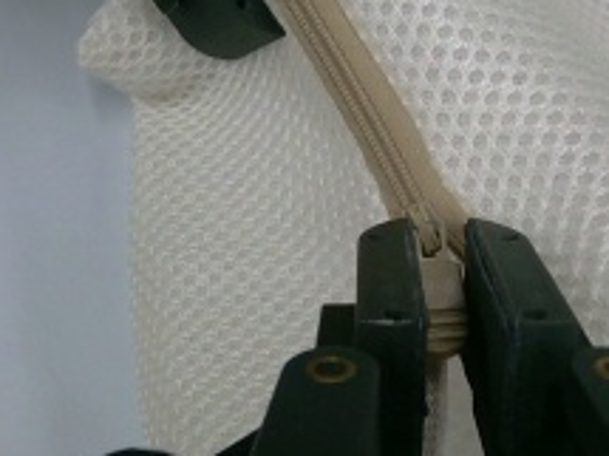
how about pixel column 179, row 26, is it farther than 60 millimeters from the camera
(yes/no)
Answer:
yes
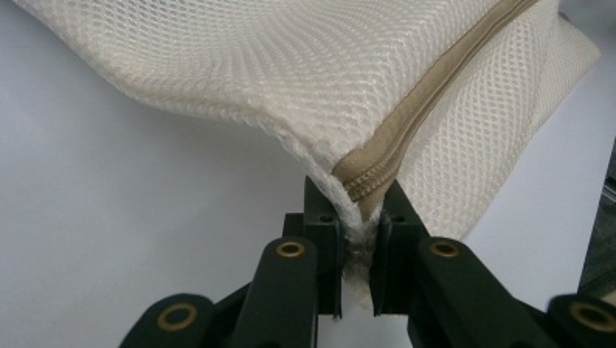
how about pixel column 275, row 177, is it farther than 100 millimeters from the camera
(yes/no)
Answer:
yes
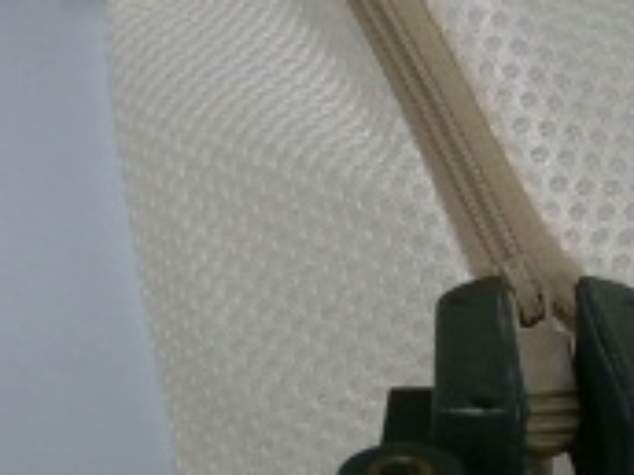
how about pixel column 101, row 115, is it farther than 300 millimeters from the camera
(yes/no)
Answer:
no
